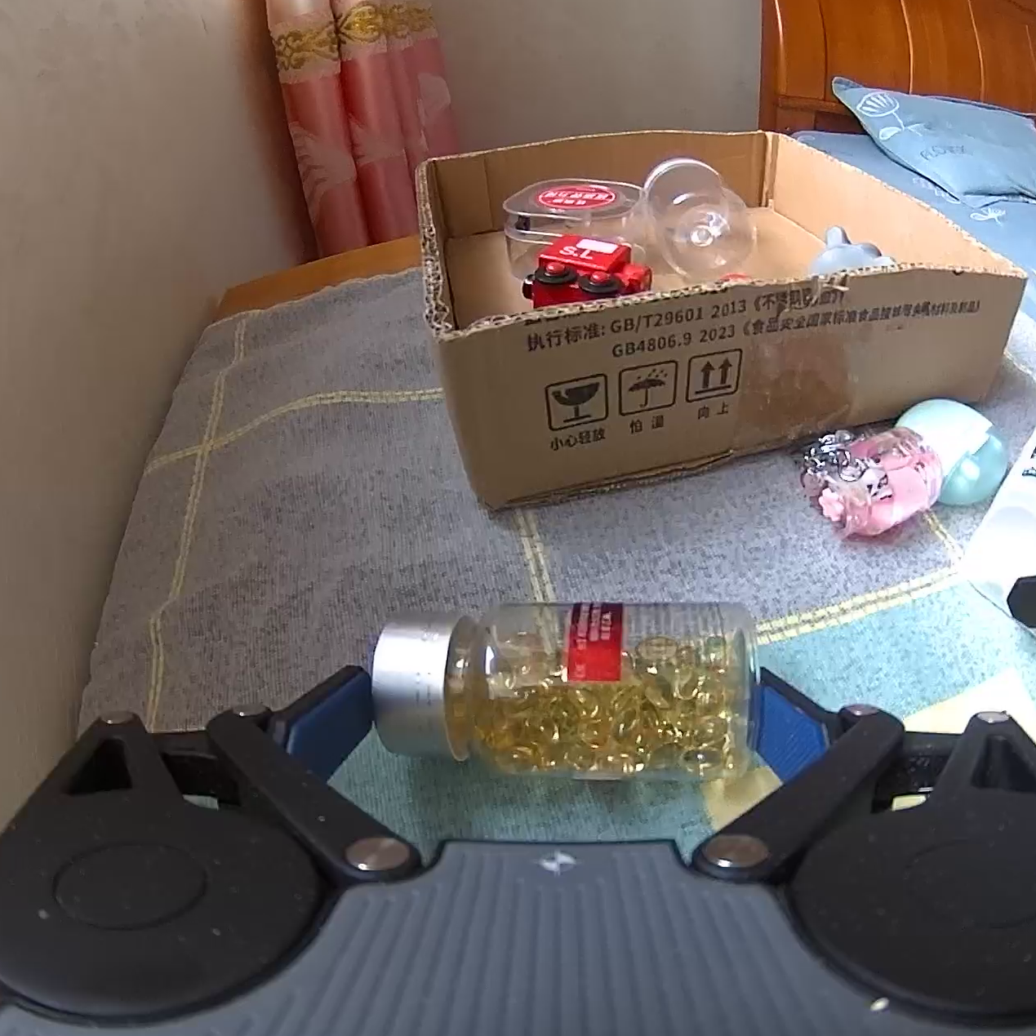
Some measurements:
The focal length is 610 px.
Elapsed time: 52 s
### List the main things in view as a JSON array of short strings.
["cardboard box", "clear bottle of yellow capsules", "red toy vehicle", "clear plastic containers", "pink curtain", "blue pillow", "checked cloth", "pink trinket", "pale green rounded object", "gripper"]

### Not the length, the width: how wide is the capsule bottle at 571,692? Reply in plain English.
For the capsule bottle at 571,692, the width is 1.6 inches.

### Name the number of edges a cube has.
12 edges

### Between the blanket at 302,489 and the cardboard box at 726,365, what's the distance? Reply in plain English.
The distance from the blanket at 302,489 to the cardboard box at 726,365 is 6.8 inches.

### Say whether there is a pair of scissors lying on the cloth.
No, there isn't.

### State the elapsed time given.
52 s

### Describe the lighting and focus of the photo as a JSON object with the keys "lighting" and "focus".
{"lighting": "bright daylight, with strong highlights at the right", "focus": "mostly sharp"}

